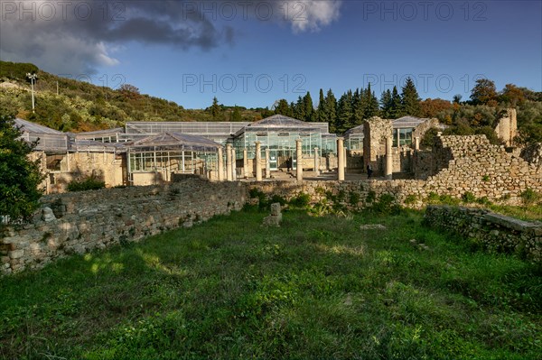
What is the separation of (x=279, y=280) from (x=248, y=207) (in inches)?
394

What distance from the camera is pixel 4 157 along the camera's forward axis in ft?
22.1

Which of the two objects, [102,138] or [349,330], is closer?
[349,330]

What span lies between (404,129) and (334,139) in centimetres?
1069

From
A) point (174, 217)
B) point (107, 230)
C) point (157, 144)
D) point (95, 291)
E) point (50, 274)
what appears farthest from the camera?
point (157, 144)

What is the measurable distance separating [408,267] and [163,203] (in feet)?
27.5

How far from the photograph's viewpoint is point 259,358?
11.4 ft

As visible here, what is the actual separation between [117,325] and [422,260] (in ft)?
20.0

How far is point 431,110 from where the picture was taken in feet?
208

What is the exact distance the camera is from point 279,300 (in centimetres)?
467

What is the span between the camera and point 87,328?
4.25m

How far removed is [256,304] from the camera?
4.55 m

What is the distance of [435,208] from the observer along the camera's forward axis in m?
10.0

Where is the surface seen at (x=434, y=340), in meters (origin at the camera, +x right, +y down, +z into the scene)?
(2.01, 1.98, 3.69)

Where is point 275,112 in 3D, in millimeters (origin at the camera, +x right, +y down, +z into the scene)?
(1250, -17048, 75438)

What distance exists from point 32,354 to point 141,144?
968 inches

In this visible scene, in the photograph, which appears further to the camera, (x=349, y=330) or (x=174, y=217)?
(x=174, y=217)

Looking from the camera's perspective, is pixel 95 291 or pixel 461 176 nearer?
pixel 95 291

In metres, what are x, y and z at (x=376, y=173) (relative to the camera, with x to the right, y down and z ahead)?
(10.00, -0.60, 28.48)

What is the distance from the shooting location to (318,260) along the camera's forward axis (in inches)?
269

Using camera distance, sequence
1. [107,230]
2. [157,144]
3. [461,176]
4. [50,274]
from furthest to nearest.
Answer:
1. [157,144]
2. [461,176]
3. [107,230]
4. [50,274]

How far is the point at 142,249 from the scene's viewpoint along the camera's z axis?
27.2ft

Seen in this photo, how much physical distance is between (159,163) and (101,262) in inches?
817
